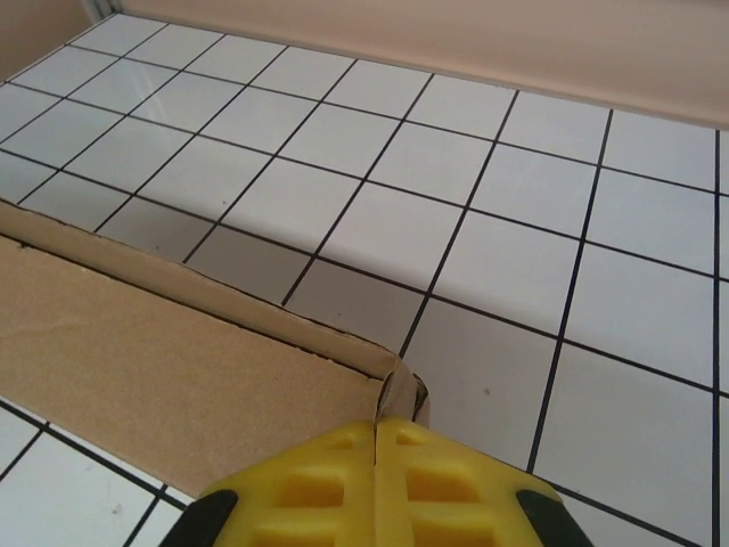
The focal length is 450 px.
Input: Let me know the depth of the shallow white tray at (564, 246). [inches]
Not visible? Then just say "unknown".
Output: unknown
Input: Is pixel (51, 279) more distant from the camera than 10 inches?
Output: no
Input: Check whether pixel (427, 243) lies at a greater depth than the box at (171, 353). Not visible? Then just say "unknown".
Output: yes
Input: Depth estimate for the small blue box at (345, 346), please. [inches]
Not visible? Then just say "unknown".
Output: unknown
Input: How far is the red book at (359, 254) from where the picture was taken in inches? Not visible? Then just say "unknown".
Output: unknown
